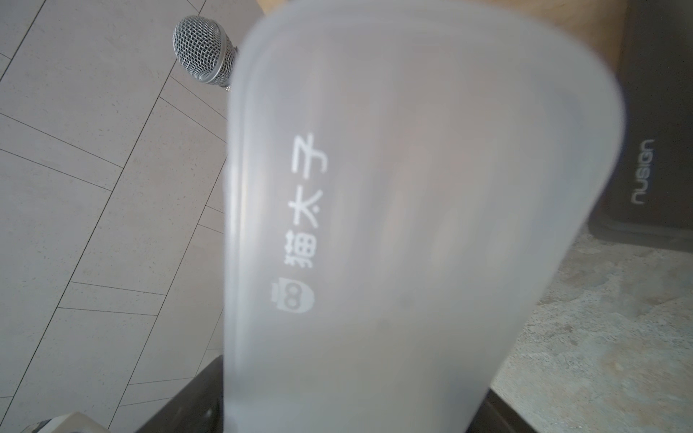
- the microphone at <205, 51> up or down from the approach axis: up
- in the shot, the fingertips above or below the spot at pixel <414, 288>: below
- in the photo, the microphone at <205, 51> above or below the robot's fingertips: above
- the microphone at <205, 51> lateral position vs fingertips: left: 11.9 centimetres
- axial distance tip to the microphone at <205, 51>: 19.8 centimetres
